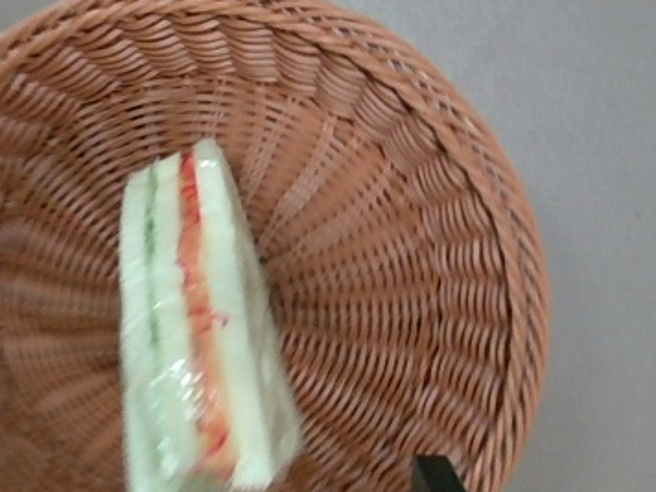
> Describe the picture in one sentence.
A plastic-wrapped white-bread sandwich with red and green fillings lies in a round brown woven basket on a grey surface.
> If I'm the end effector, what's the offset to the sandwich at pixel [201, 336] from my fingertips, in cm?
Relative to the jaws and in their own frame, the sandwich at pixel [201, 336] is 0.8 cm left, 0.0 cm up and 9.7 cm forward.
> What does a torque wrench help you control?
How tightly a bolt is turned
> gripper pushed 20 cm where it points... still short of the basket at pixel [402, 227]?
No.
> Left/right offset of the basket at pixel [402, 227] with respect to the end effector, in cm?
Centering the tool tip on the basket at pixel [402, 227] calls for a sideways translation of 7.9 cm right.
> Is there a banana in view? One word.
No
